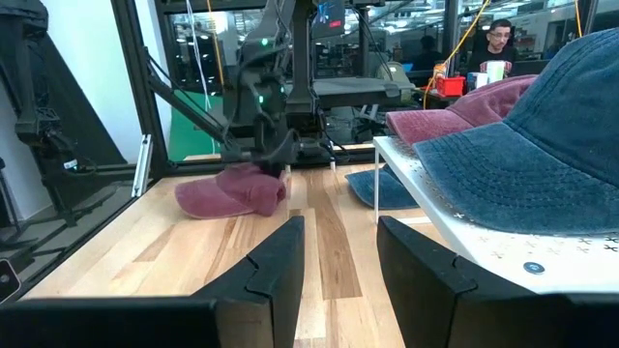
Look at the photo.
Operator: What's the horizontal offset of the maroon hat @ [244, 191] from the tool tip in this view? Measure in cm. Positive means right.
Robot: -13.1
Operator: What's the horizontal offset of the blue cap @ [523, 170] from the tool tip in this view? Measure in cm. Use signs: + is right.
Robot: +12.9
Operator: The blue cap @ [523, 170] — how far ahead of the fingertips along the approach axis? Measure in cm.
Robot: 10.2
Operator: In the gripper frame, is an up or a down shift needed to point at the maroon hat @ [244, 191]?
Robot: down
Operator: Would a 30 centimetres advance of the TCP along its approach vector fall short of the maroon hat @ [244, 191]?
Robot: yes
